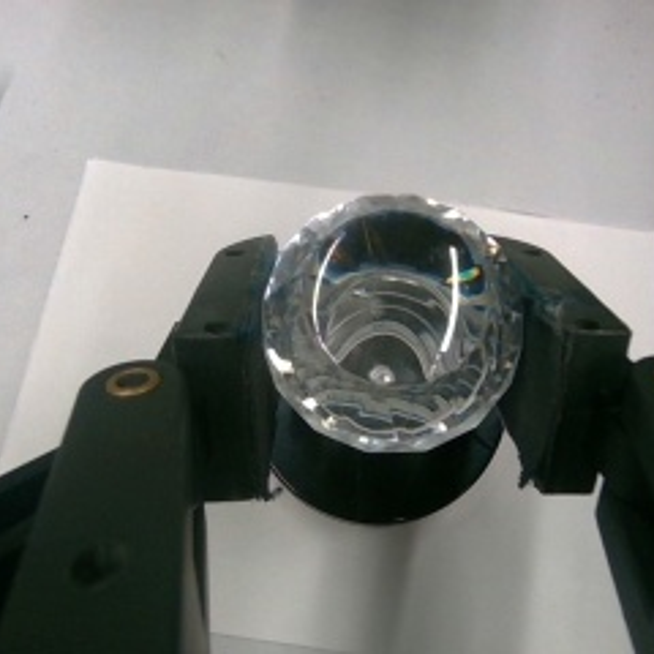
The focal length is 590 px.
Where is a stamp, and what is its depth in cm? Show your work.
Position in the image: (391, 333)
Endpoints: (268, 359), (516, 359)
Span in pixels = 516 - 268 = 248 px
Physical span ≈ 3.6 cm
Distance from the camera = focal length * physical span / span in pixels = 590 * 3.6 / 248 = 8.6 cm
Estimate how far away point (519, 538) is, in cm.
12.7
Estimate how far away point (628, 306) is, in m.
0.144
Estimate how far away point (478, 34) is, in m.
0.169
